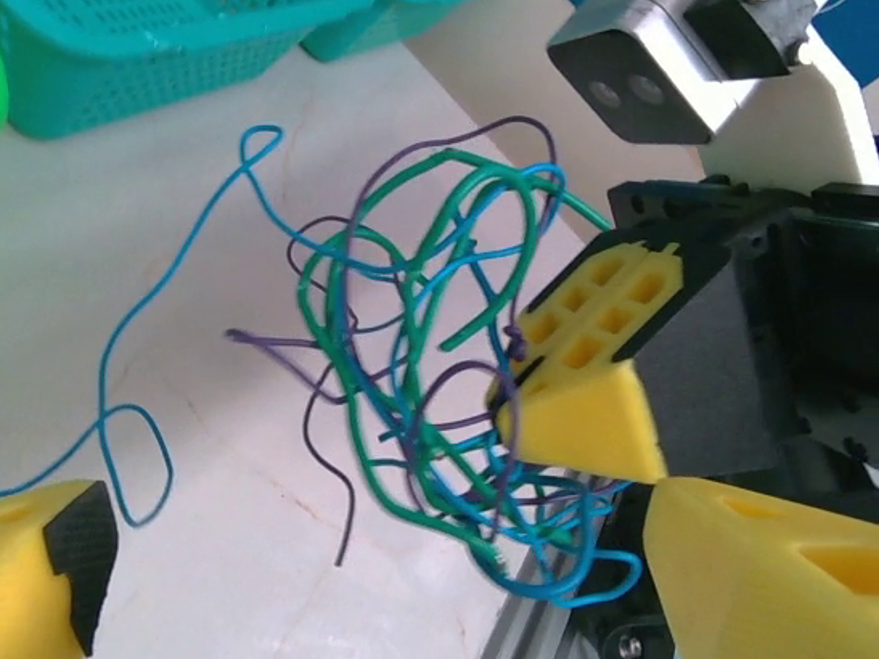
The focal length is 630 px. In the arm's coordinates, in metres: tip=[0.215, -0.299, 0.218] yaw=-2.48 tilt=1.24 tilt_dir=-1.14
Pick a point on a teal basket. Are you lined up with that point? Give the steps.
Teal basket: at (122, 2)
Where the gripper would land if lowered vertically: below the image
Error right in the image ≈ -0.087 m
Error up in the image ≈ 0.392 m
Image right, in the arm's axes = (cos(yaw), sin(yaw)) = (cos(-2.48), sin(-2.48)) = (-0.789, -0.614)
Image up, in the arm's axes = (-sin(yaw), cos(yaw)) = (0.614, -0.789)
Move = error right · image right + error up · image up = -0.087 · (-0.789, -0.614) + 0.392 · (0.614, -0.789) = (0.309, -0.256) m
New position = tip + move = (0.215, -0.299) + (0.309, -0.256) = (0.524, -0.555) m
Length of the move = √(0.309² + (-0.256)²) = 0.401 m
Lined up (within 0.02 m)? 0.401 ≥ 0.02, so no
